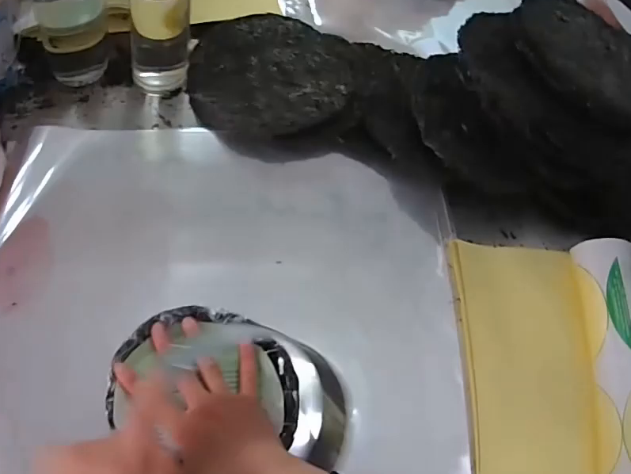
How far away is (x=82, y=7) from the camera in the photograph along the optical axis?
0.417 m

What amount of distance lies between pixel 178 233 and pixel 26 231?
162 millimetres

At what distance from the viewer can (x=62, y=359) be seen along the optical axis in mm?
411

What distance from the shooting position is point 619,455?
0.494 metres

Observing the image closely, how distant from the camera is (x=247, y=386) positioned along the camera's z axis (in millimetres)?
410

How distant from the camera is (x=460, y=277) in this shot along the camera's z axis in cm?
54.3

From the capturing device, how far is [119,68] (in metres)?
0.556

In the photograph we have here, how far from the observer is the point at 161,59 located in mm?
529

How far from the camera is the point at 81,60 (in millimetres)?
543

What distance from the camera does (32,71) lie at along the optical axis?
52.8 centimetres

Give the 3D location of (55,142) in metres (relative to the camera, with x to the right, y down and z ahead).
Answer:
(-0.282, -0.118, 0.482)

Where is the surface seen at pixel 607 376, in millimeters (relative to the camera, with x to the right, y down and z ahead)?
(386, 154, 529)

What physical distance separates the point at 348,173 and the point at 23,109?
1.320ft

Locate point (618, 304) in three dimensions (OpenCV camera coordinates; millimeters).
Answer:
(409, 65, 556)
